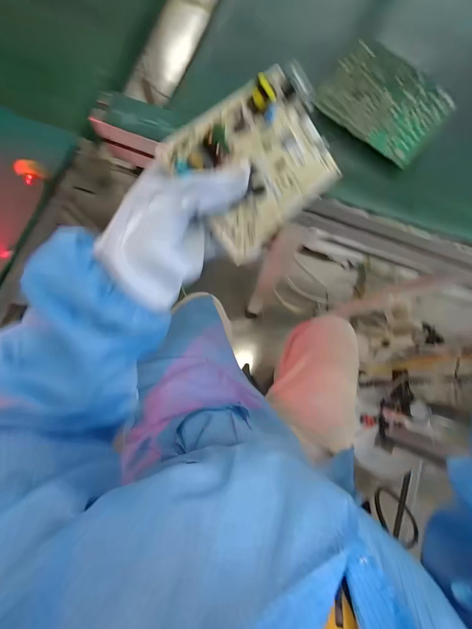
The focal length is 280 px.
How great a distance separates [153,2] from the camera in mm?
454

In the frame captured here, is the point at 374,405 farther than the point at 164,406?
Yes

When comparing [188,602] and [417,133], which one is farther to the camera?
[417,133]

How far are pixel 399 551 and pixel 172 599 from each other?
177mm

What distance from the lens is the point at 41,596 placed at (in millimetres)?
127

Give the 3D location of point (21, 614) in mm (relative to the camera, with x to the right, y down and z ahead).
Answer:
(-94, 131, 120)

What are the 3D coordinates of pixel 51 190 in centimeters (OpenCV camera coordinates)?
(-22.0, -14.9, 32.8)

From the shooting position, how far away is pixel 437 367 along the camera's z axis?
616 mm

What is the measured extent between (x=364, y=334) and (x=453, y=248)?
2.459ft

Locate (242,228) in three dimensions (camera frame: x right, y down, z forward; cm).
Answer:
(0.5, -7.1, 22.8)

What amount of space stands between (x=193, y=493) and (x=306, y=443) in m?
0.315

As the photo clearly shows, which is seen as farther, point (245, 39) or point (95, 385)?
point (245, 39)

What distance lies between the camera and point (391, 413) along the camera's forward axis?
22.46 inches

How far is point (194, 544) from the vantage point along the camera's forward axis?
16.9 cm

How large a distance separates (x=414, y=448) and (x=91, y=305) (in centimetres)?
61.8

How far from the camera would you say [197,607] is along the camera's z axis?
0.143m

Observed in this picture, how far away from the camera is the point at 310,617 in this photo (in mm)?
147

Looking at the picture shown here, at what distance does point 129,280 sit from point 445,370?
0.676 m

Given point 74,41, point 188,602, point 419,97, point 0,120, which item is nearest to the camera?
point 188,602

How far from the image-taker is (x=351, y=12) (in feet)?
1.520

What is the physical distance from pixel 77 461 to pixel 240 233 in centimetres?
23.0

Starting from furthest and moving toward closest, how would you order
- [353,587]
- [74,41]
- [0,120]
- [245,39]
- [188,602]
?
[245,39]
[74,41]
[0,120]
[353,587]
[188,602]

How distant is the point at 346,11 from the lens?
0.465 m
